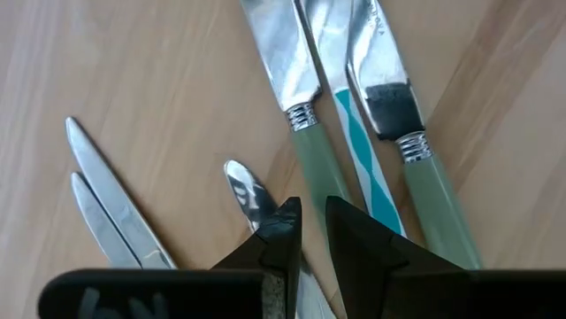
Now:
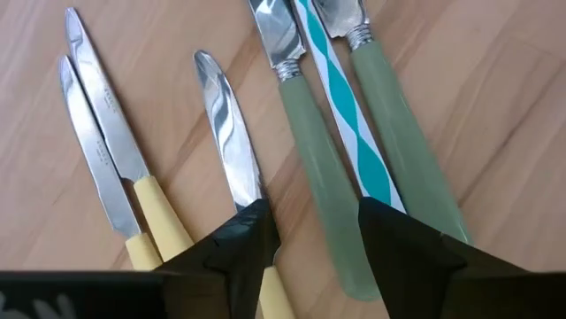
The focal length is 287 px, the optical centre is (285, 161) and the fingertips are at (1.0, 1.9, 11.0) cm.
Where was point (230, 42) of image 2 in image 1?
[266, 148]
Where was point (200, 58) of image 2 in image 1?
[230, 167]
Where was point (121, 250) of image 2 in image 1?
out of view
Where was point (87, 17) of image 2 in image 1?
[91, 126]
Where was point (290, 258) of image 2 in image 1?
out of view
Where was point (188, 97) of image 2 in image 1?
[224, 208]
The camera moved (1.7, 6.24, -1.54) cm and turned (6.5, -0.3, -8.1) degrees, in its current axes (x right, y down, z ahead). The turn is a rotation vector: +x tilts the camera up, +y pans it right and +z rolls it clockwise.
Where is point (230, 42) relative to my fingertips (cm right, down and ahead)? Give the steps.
Same point in image 1: (266, 148)
Lens distortion: small
Without the rotation = (266, 148) rotated by (-6.5, 0.3, 8.1) degrees = (267, 178)
Disparity in y = 178 - 42 = 136 px
Pixels from centre = 178 - 161 = 17 px
Depth = (focal length * move down - pixels from centre * move ahead) / disparity = (287 * 6.24 - 17 * (-1.54)) / 136 = (1790.88 - (-26.18)) / 136 = 1817.06 / 136 = 13.4 cm
Right of the camera = (x - centre x) * depth / focal length = (230 - 285) * 13.4 / 287 = -2.6 cm
Down from the camera = (y - centre y) * depth / focal length = (42 - 161) * 13.4 / 287 = -5.6 cm
Offset = (right, down, depth) - fingertips = (-2.6, -5.6, 13.4) - (1.0, 1.9, 11.0) = (-3.6, -7.5, 2.4) cm
Would closing now pinch that exact spot? no
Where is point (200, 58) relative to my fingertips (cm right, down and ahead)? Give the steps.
Same point in image 1: (230, 167)
Lens distortion: small
Without the rotation = (230, 167) rotated by (-6.5, 0.3, 8.1) degrees = (229, 192)
Disparity in y = 192 - 58 = 134 px
Pixels from centre = 192 - 161 = 31 px
Depth = (focal length * move down - pixels from centre * move ahead) / disparity = (287 * 6.24 - 31 * (-1.54)) / 134 = (1790.88 - (-47.74)) / 134 = 1838.62 / 134 = 13.7 cm
Right of the camera = (x - centre x) * depth / focal length = (200 - 285) * 13.7 / 287 = -4.1 cm
Down from the camera = (y - centre y) * depth / focal length = (58 - 161) * 13.7 / 287 = -4.9 cm
Offset = (right, down, depth) - fingertips = (-4.1, -4.9, 13.7) - (1.0, 1.9, 11.0) = (-5.1, -6.8, 2.7) cm
Would closing now pinch that exact spot? no
